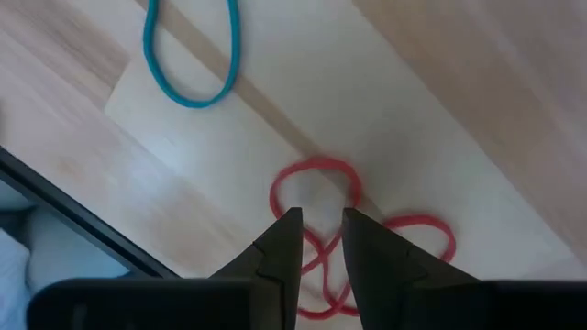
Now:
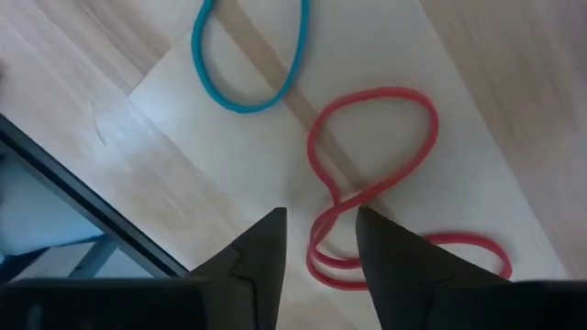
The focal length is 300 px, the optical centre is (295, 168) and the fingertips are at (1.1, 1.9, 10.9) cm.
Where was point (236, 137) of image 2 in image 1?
[200, 132]
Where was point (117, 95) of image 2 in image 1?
[96, 114]
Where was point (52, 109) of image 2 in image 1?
[47, 136]
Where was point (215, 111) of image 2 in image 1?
[178, 111]
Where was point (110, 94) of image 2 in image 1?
[91, 115]
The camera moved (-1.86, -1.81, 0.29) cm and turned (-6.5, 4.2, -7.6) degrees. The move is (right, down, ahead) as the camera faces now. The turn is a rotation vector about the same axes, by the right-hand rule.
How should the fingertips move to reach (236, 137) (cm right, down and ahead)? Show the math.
Match in image 1: (200, 132)
Lens distortion: small
Corrected for the turn = (200, 132) rotated by (6.5, -4.2, 7.6) degrees = (181, 81)
Disparity in y = 81 - 137 = -56 px
Pixels from centre = 81 - 168 = -87 px
Depth = (focal length * move down - pixels from centre * move ahead) / disparity = (300 * (-1.81) - (-87) * 0.29) / (-56) = (-543 - (-25.23)) / (-56) = -517.77 / (-56) = 9.2 cm
Right of the camera = (x - centre x) * depth / focal length = (236 - 295) * 9.2 / 300 = -1.8 cm
Down from the camera = (y - centre y) * depth / focal length = (137 - 168) * 9.2 / 300 = -1.0 cm
Offset = (right, down, depth) - fingertips = (-1.8, -1.0, 9.2) - (1.1, 1.9, 10.9) = (-2.9, -2.9, -1.7) cm
Between the fingers? no
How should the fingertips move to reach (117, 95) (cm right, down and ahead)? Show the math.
Match in image 1: (96, 114)
Lens distortion: small
Corrected for the turn = (96, 114) rotated by (6.5, -4.2, 7.6) degrees = (67, 44)
Disparity in y = 44 - 95 = -51 px
Pixels from centre = 44 - 168 = -124 px
Depth = (focal length * move down - pixels from centre * move ahead) / disparity = (300 * (-1.81) - (-124) * 0.29) / (-51) = (-543 - (-35.96)) / (-51) = -507.04 / (-51) = 9.9 cm
Right of the camera = (x - centre x) * depth / focal length = (117 - 295) * 9.9 / 300 = -5.9 cm
Down from the camera = (y - centre y) * depth / focal length = (95 - 168) * 9.9 / 300 = -2.4 cm
Offset = (right, down, depth) - fingertips = (-5.9, -2.4, 9.9) - (1.1, 1.9, 10.9) = (-7.0, -4.3, -1.0) cm
Between the fingers? no
